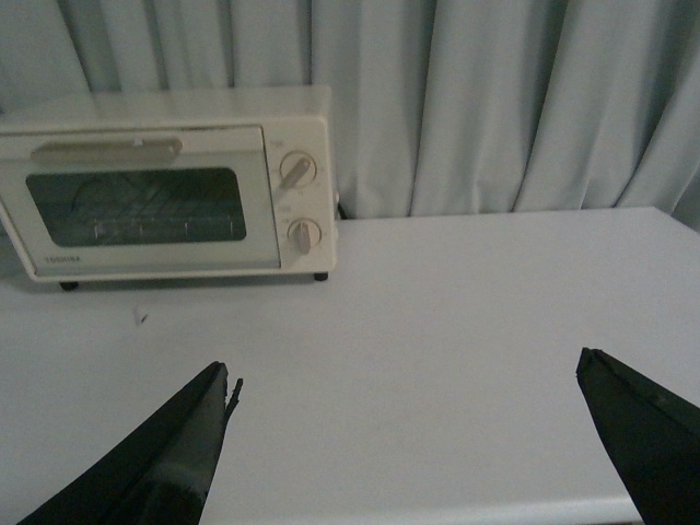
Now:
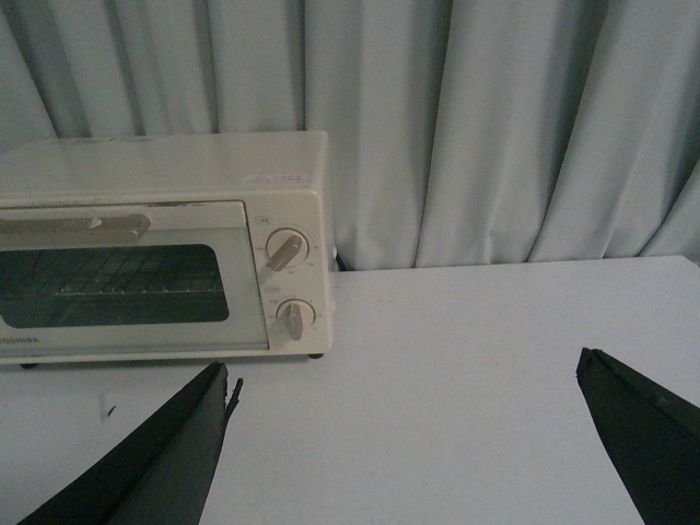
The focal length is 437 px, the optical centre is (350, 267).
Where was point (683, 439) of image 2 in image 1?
on the gripper
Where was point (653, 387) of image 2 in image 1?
on the gripper
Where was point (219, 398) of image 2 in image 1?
on the gripper
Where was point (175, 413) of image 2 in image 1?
on the gripper
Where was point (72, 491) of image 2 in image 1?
on the gripper
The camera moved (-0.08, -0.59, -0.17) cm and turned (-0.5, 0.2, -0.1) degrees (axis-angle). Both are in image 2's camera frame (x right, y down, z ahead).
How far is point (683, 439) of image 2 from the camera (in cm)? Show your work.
Match in image 1: it moves with the camera, so can't triangulate
Depth ≈ 7.1 cm
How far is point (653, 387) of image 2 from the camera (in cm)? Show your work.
Match in image 1: it moves with the camera, so can't triangulate
Depth ≈ 8.2 cm
